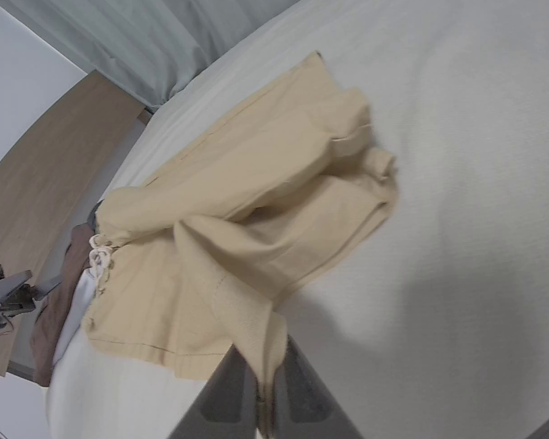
Checking the surface at column 193, row 203 against the surface at column 69, row 308, the farther from the camera turns out to be the surface at column 69, row 308.
The distance from the camera to the surface at column 380, row 375 comes out to 8 cm.
Relative to the camera, the surface at column 96, row 267 sits at a depth of 34 cm.
Between the surface at column 404, row 151 and the surface at column 220, row 83, the more distant from the lens is the surface at column 220, row 83.
Straight-line distance, the surface at column 404, row 151 to the surface at column 193, row 203: 13 cm.
